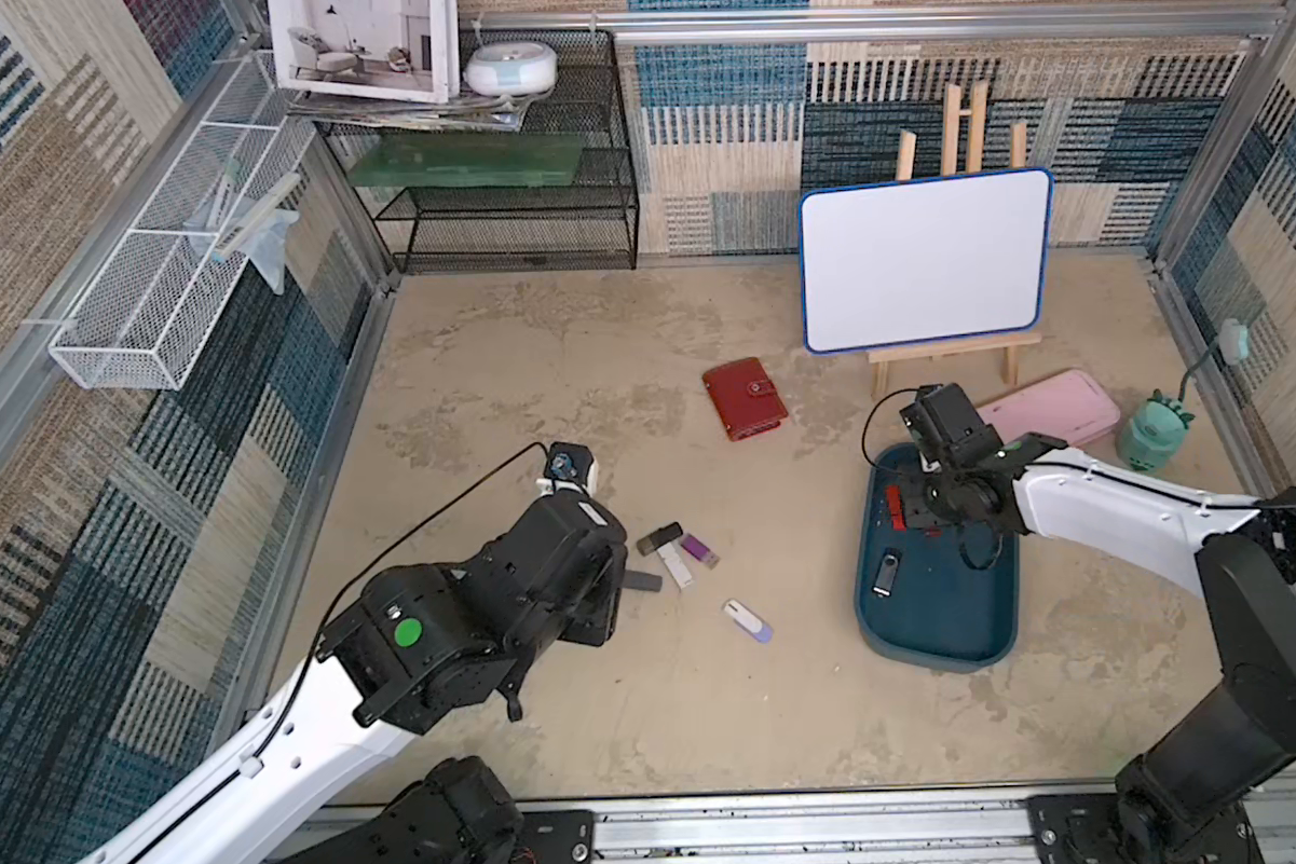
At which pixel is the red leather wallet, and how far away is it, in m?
(750, 407), 1.058 m
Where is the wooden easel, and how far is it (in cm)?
(877, 361), 103.7 cm
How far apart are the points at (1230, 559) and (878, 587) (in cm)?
46.8
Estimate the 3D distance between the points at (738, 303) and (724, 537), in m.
0.367
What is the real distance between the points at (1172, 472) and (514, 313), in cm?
89.5
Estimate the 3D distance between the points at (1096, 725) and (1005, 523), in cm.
30.6
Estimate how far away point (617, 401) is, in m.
1.076
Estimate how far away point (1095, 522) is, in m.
0.590
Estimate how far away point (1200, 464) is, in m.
1.013
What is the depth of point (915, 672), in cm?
85.3
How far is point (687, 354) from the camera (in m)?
1.125
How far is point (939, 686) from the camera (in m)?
0.847
